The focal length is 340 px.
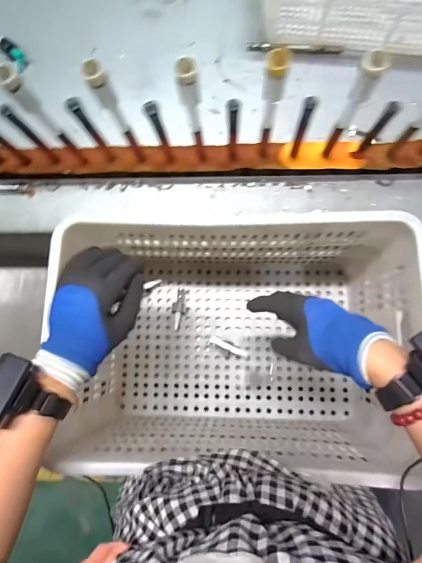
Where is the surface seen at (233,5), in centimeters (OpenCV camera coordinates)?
(4.3, -53.4, 65.9)

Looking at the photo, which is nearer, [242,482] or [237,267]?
[242,482]

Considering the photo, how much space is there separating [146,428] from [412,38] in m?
0.803

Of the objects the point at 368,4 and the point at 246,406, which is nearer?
the point at 368,4

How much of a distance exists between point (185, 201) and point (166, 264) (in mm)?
197

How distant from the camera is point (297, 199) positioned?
1.943ft

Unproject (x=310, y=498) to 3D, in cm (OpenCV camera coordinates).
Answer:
(9.9, 21.6, 33.8)

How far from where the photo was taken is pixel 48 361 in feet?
1.311

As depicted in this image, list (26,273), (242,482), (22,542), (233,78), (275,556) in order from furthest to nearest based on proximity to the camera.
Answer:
(22,542), (26,273), (233,78), (242,482), (275,556)

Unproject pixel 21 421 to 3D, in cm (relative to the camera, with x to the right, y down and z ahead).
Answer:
(-20.2, 14.9, 36.2)

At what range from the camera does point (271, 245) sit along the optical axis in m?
0.583

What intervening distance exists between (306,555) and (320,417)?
0.499 m

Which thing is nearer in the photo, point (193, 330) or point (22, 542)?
point (193, 330)

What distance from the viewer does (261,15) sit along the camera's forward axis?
60.6 centimetres

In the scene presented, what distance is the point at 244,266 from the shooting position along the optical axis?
749 millimetres

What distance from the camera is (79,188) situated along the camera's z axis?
621 millimetres

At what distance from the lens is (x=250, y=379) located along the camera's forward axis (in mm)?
706

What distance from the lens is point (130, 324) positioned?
1.411 ft

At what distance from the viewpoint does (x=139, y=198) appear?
1.998 ft

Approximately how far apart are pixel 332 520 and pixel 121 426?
1.312 ft

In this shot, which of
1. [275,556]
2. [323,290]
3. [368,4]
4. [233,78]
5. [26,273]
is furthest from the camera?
[26,273]

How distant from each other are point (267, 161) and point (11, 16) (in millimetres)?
606

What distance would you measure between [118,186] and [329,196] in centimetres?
37.3
